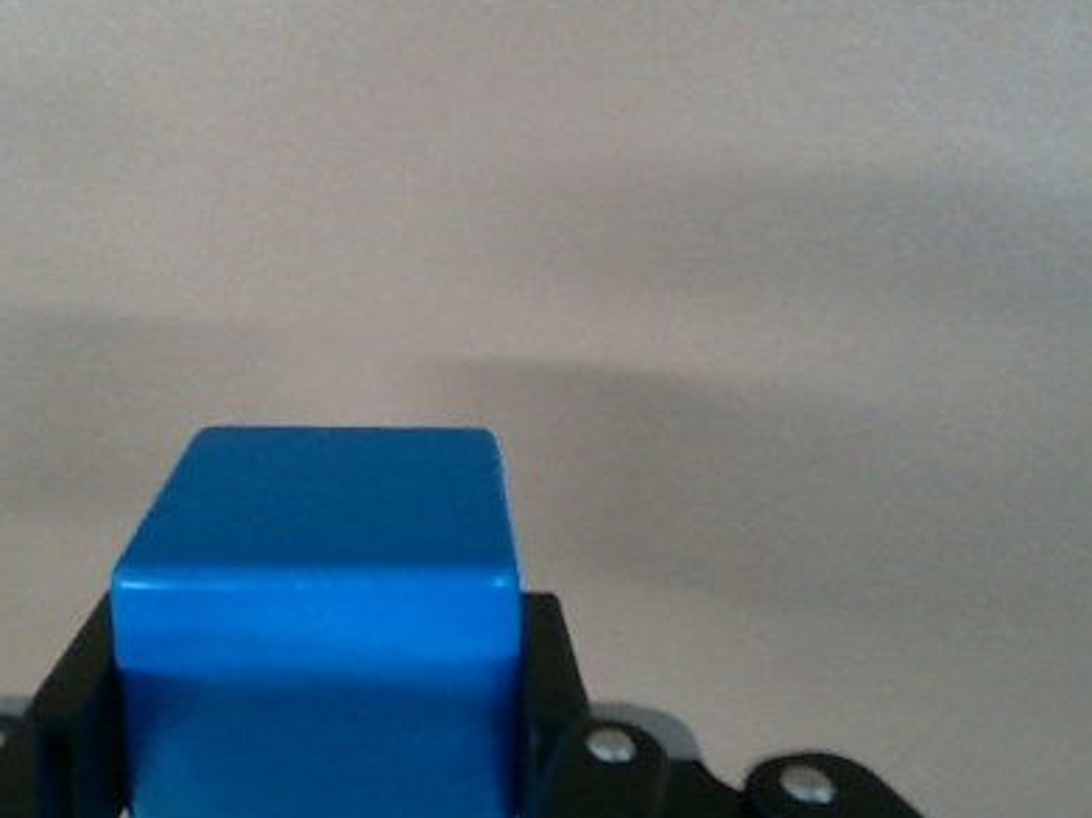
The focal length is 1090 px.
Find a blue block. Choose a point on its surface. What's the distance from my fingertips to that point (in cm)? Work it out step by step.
Where the fingertips would meet: pixel (338, 651), depth ≈ 16.4 cm
Blue block: pixel (319, 582), depth ≈ 12.8 cm
Ahead = object depth - fingertip depth = 12.8 - 16.4 = -3.6 cm
Right of the fingertips ≈ 0.0 cm
Down from the fingertips ≈ -2.1 cm
Straight-line distance = √(ahead² + right² + down²) = √((-3.6)² + 0.0² + (-2.1)²) = 4.2 cm
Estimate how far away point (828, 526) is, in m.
0.285
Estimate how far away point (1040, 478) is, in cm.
28.1
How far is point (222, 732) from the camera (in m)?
0.130
